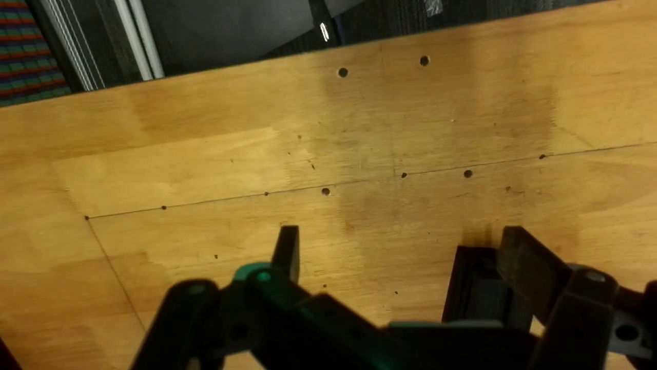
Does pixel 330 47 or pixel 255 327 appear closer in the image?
pixel 255 327

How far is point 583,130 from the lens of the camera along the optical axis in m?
0.392

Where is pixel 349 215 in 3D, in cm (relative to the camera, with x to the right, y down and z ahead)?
(2.3, 3.3, 44.8)

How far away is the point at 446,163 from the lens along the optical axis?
1.363ft

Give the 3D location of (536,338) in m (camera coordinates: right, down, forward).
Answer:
(0.050, 0.036, 0.091)

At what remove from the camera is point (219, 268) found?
19.32 inches

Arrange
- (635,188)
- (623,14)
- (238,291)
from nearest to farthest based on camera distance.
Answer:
(238,291) → (623,14) → (635,188)

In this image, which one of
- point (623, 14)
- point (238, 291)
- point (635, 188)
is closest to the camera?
point (238, 291)

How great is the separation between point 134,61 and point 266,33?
1.010 metres

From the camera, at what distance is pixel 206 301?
100mm

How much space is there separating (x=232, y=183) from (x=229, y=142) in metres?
0.050

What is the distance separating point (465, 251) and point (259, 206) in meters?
0.251

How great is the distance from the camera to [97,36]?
122.9 cm

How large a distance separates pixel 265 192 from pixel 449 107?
0.224 metres

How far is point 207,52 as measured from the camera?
0.478 metres

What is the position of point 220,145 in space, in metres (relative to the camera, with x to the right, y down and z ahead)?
(-0.122, -0.047, 0.422)

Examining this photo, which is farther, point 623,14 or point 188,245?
point 188,245

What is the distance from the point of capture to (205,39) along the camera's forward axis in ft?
1.541

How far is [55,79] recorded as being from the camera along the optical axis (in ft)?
3.798

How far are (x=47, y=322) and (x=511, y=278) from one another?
2.136ft

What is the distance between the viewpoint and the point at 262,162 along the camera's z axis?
42.7 centimetres

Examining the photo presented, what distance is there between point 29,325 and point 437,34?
679 millimetres
